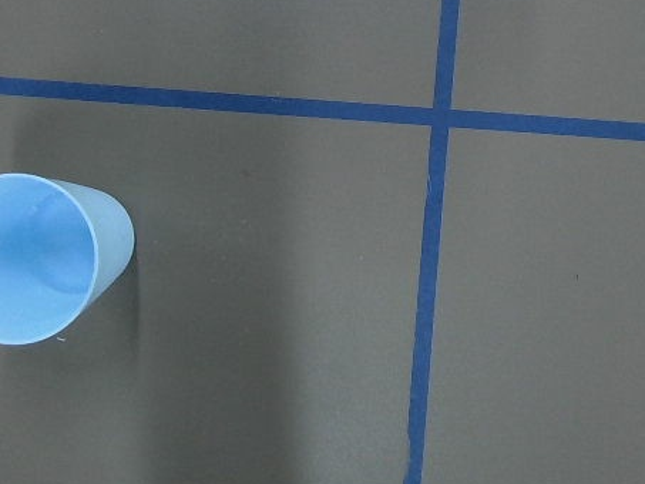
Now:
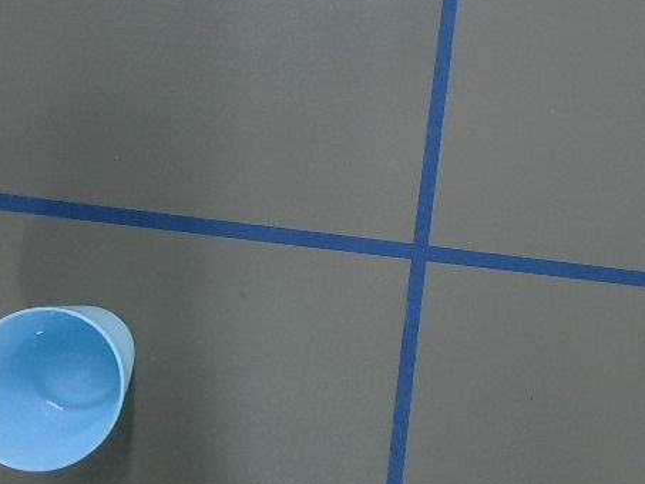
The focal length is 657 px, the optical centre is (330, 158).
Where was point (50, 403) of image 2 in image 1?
[53, 287]
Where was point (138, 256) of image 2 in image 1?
[133, 136]
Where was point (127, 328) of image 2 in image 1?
[125, 211]
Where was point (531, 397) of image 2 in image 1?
[577, 277]
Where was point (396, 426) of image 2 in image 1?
[421, 309]
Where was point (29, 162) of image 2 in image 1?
[13, 42]
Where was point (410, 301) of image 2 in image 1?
[432, 173]
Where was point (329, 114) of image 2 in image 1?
out of view
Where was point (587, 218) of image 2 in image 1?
[644, 70]
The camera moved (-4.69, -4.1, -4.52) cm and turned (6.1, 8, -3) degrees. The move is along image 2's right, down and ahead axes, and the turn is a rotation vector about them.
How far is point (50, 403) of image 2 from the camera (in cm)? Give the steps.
Match in image 1: (53, 287)
Lens distortion: small
Without the rotation = (53, 287) rotated by (-6.1, -8, 3) degrees = (-82, 355)
Disparity in x = -82 - 50 = -132 px
Pixels from centre = -82 - 330 = -412 px
Depth = (focal length × move right - pixels from centre × move ahead) / disparity = (657 × (-4.69) - (-412) × (-4.52)) / (-132) = (-3081.33 - 1862.24) / (-132) = -4943.57 / (-132) = 37.5 cm
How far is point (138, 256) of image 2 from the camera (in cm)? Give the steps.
Match in image 1: (133, 136)
Lens distortion: small
Without the rotation = (133, 136) rotated by (-6.1, -8, 3) degrees = (27, 193)
Disparity in x = 27 - 138 = -111 px
Pixels from centre = 27 - 330 = -303 px
Depth = (focal length × move right - pixels from centre × move ahead) / disparity = (657 × (-4.69) - (-303) × (-4.52)) / (-111) = (-3081.33 - 1369.56) / (-111) = -4450.89 / (-111) = 40.1 cm
